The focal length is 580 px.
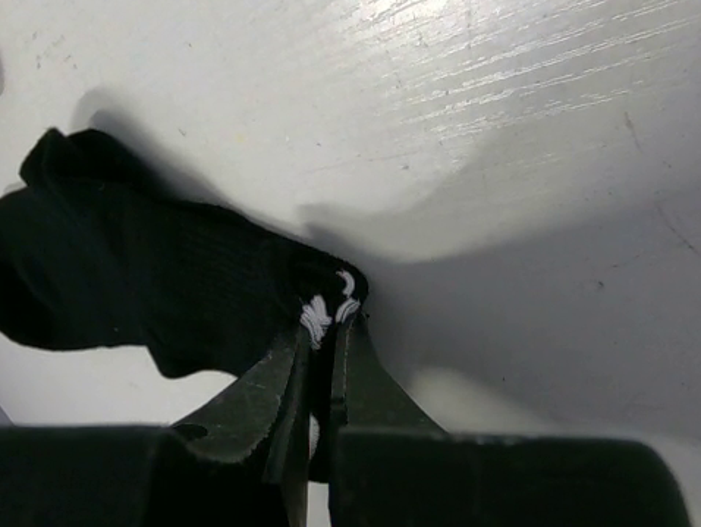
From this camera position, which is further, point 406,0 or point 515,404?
point 515,404

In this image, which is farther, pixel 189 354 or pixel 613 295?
pixel 189 354

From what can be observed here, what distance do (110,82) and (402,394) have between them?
0.137m

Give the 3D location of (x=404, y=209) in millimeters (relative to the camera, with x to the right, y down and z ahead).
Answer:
(12, -12, 128)

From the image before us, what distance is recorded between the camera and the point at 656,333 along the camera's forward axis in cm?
10.6

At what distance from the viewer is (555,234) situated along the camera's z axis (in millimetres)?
108

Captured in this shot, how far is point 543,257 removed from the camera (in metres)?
0.112

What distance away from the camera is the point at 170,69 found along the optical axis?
0.152 metres

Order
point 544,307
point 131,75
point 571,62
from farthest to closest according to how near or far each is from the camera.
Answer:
1. point 131,75
2. point 544,307
3. point 571,62

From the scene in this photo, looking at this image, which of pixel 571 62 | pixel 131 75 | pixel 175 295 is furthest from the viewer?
pixel 175 295

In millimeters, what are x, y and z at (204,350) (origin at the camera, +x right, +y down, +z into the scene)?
(-51, 30, 202)

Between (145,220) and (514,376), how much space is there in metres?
0.116

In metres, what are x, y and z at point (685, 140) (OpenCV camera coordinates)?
(0.050, -0.018, 0.086)

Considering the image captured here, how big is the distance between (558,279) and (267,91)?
3.03 inches

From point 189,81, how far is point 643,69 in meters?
0.109

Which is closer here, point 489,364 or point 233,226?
point 489,364

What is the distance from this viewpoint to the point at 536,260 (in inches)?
4.47

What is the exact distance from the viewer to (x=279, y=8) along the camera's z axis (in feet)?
0.392

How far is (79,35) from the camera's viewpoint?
0.170 meters

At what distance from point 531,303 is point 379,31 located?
6.2cm

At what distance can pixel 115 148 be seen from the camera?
185 millimetres

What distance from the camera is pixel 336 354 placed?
113 mm

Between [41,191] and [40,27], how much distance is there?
0.053 meters
